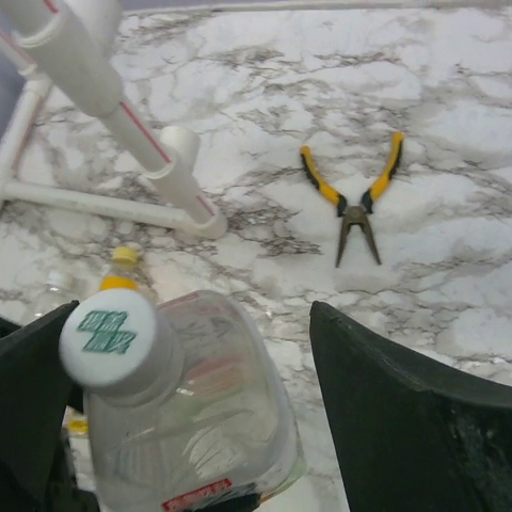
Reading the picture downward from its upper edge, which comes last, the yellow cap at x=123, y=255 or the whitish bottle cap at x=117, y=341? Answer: the whitish bottle cap
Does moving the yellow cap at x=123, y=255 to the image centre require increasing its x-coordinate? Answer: yes
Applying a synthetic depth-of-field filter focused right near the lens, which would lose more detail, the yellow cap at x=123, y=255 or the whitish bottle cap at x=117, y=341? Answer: the yellow cap
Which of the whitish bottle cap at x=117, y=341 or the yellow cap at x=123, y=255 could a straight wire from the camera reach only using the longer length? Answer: the yellow cap
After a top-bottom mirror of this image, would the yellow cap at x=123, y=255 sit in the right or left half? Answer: left
